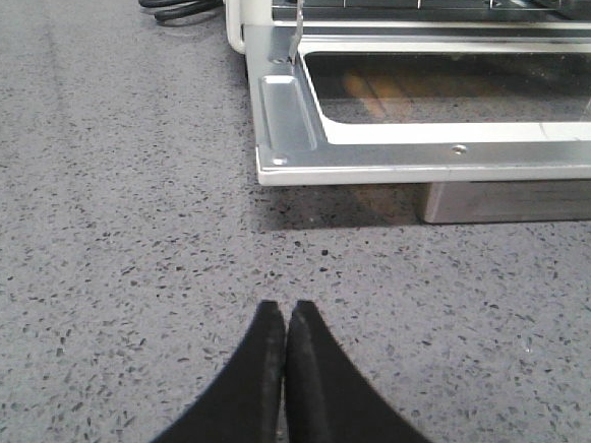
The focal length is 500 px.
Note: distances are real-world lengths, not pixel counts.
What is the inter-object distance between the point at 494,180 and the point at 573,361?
0.073 metres

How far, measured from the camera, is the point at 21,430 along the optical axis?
144 millimetres

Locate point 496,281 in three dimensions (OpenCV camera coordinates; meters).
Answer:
(0.077, 0.023, 0.196)

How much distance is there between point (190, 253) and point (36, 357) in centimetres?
6.5

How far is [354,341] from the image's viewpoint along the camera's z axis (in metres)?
0.172

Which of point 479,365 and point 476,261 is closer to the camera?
point 479,365

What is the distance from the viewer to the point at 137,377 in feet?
0.520

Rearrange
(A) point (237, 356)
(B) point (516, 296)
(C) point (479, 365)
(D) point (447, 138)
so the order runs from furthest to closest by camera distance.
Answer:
1. (D) point (447, 138)
2. (B) point (516, 296)
3. (C) point (479, 365)
4. (A) point (237, 356)

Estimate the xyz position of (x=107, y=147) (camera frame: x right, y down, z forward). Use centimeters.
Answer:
(-10.1, -4.0, 26.7)

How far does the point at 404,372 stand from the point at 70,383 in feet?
0.339

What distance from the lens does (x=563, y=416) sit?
0.153 meters

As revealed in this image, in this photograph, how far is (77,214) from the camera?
0.221 m

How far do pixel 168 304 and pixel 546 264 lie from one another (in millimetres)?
148

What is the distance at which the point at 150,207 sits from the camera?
0.226m

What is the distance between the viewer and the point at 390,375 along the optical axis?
0.162 m

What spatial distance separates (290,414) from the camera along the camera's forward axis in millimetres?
99

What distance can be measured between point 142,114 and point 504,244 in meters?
0.213

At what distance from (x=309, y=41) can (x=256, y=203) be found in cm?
12.6

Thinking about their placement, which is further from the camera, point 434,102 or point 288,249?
point 434,102

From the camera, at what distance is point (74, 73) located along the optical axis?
0.346m

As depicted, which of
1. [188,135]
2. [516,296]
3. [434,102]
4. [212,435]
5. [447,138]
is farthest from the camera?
[434,102]

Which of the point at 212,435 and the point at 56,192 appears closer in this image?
the point at 212,435

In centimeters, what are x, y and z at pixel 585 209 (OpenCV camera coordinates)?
(12.7, -0.5, 22.3)
